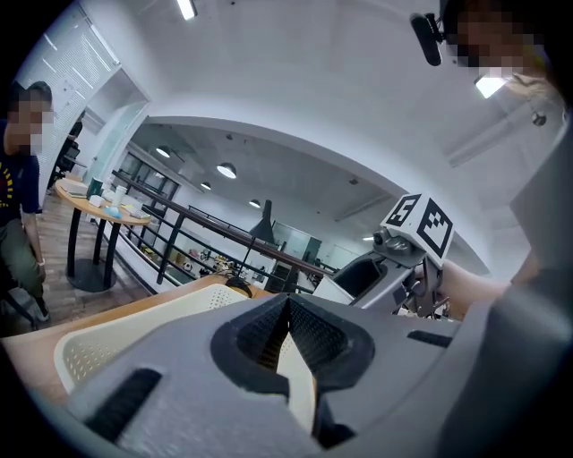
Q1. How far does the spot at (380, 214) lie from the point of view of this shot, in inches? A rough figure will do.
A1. 157 in

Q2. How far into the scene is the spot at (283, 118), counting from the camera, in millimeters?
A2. 1277 mm

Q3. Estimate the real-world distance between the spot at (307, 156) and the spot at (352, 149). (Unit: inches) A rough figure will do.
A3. 77 in

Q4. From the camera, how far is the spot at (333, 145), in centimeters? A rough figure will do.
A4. 123 cm

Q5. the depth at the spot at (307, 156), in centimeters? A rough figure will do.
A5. 298 cm

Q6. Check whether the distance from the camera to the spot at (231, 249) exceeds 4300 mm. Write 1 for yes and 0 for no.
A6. 1

